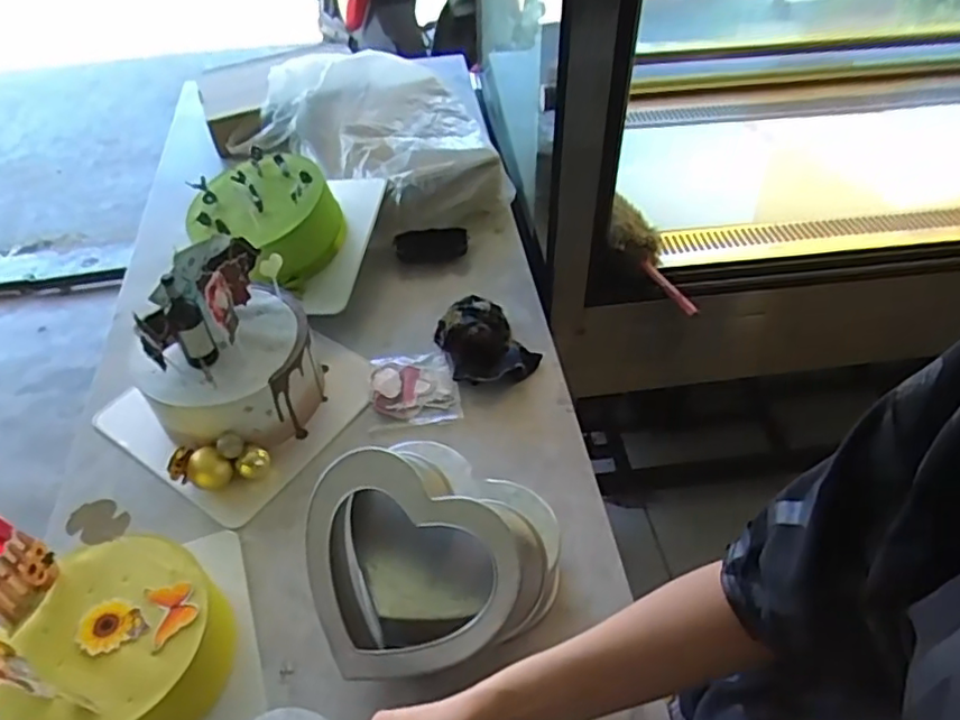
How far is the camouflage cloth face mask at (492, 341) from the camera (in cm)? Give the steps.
Endpoints: (453, 303), (520, 381)
Real span ≈ 13.1 cm
Span in pixels = √((520 - 453)² + (381 - 303)²) = 103 px
Focal length ≈ 680 px
Distance from the camera = focal length · real span / span in pixels = 680 · 13.1 / 103 = 86.5 cm
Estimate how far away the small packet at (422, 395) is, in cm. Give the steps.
Endpoints: (370, 392), (459, 393)
Real span ≈ 11.0 cm
Span in pixels = √((459 - 370)² + (393 - 392)²) = 89 px
Distance from the camera = focal length · real span / span in pixels = 680 · 11.0 / 89 = 84.0 cm
